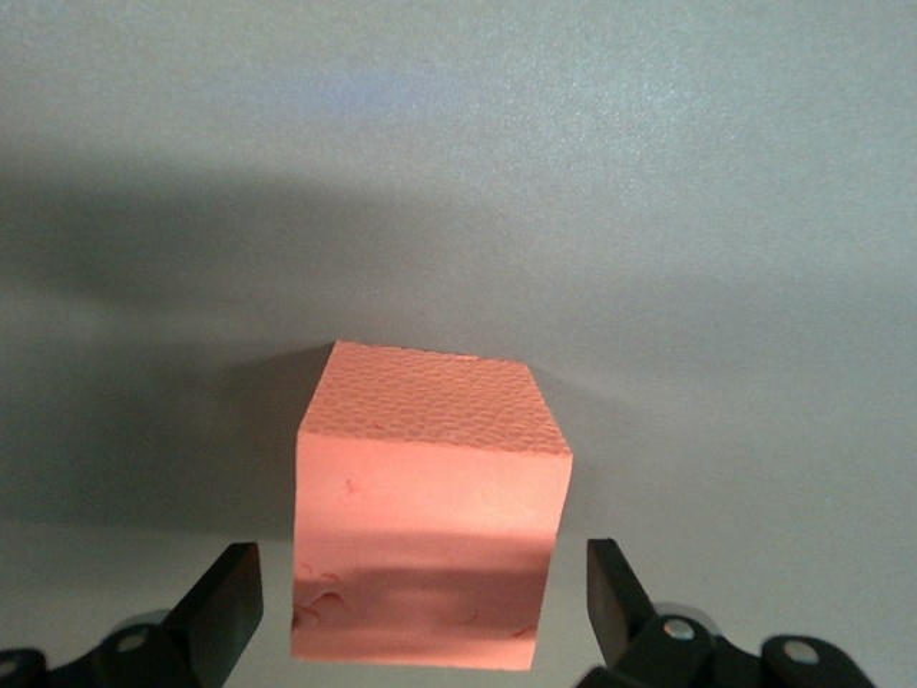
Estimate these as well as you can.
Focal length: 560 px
As the gripper's camera sees it, which way, up or down, to aim at the orange block near [434, 459]?
Up.
From the camera, how far is the orange block near [434, 459]? Write numbers in words.
Twelve centimetres.
